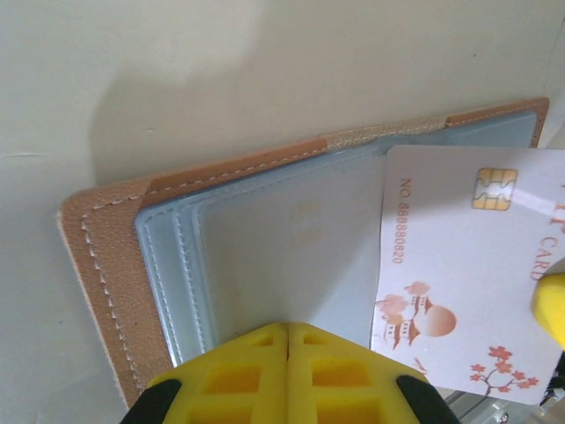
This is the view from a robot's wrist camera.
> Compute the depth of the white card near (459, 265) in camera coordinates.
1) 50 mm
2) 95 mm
2
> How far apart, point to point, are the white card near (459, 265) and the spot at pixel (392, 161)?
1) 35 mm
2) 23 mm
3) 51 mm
1
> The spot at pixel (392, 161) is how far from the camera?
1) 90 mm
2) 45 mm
1
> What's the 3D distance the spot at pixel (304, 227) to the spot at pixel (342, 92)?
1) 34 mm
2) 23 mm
1
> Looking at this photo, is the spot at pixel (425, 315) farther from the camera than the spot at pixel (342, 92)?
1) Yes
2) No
1
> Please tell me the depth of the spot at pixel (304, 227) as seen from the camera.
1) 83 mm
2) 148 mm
1
